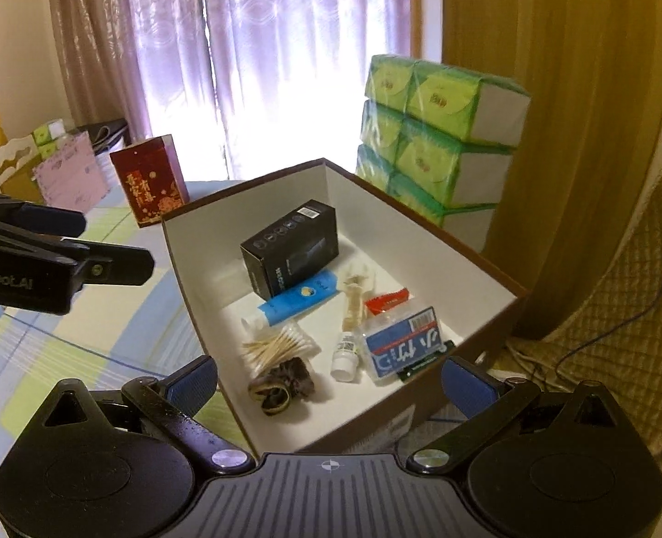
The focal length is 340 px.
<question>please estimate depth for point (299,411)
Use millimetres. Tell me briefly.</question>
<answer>308 millimeters from the camera.</answer>
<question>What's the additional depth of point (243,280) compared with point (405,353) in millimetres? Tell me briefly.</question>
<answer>136 millimeters, approximately.</answer>
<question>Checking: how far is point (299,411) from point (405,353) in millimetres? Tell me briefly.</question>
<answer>They're about 116 millimeters apart.</answer>
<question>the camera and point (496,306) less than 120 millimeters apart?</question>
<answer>Nope</answer>
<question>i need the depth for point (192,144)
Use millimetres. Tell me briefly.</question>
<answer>1450 millimeters.</answer>
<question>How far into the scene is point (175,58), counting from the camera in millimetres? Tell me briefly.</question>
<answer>Close to 1186 millimeters.</answer>
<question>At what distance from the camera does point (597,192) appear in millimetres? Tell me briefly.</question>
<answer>Point (597,192) sits about 541 millimeters away.</answer>
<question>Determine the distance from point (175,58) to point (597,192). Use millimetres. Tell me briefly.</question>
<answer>Close to 1579 millimeters.</answer>
